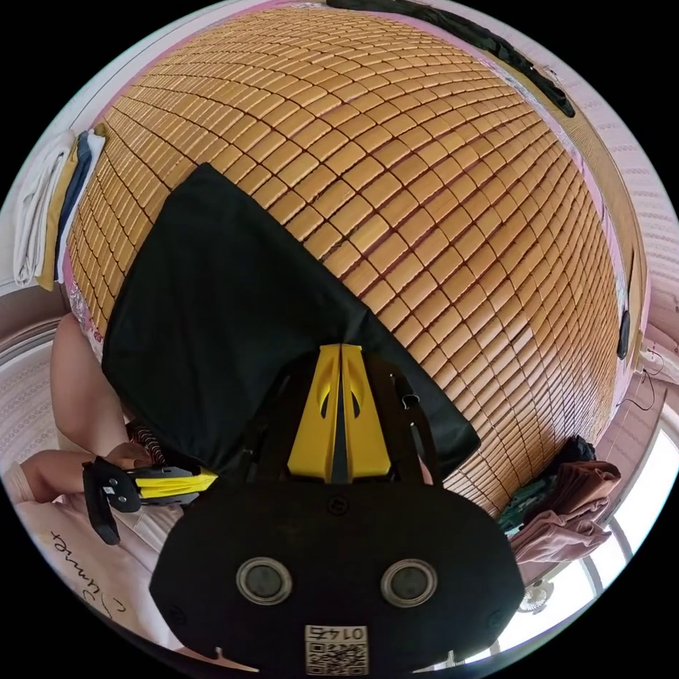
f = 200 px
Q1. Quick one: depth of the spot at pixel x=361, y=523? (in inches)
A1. 1.5 in

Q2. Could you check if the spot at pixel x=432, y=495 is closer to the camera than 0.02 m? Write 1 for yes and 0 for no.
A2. 0

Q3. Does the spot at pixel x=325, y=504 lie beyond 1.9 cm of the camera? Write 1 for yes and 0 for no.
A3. 1

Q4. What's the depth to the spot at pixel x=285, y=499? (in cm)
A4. 4.2 cm

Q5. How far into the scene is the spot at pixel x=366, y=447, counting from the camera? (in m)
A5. 0.064 m

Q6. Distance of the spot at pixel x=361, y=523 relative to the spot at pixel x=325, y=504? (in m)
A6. 0.011 m

